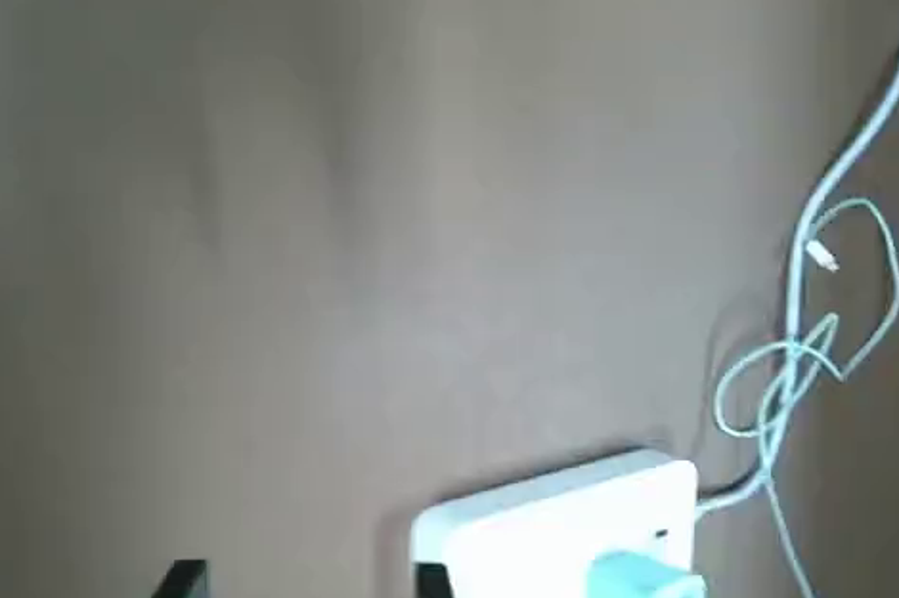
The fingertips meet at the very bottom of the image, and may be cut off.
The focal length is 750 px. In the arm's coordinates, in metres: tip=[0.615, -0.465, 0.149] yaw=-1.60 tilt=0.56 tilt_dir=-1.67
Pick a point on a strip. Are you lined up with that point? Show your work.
Strip: at (553, 533)
Where the gripper would land: (124, 432)
Offset right in the image ≈ 0.202 m
Offset up in the image ≈ -0.076 m
Image right, in the arm's axes = (cos(yaw), sin(yaw)) = (cos(-1.60), sin(-1.60)) = (-0.029, -1.000)
Image up, in the arm's axes = (-sin(yaw), cos(yaw)) = (1.000, -0.029)
Move = offset right × image right + offset up × image up = 0.202 × (-0.029, -1.000) + (-0.076) × (1.000, -0.029) = (-0.082, -0.200) m
Goal = tip + move = (0.615, -0.465) + (-0.082, -0.200) = (0.533, -0.665) m
Length of the move = √((-0.082)² + (-0.200)²) = 0.216 m
Lined up (within 0.02 m)? 0.216 ≥ 0.02, so no
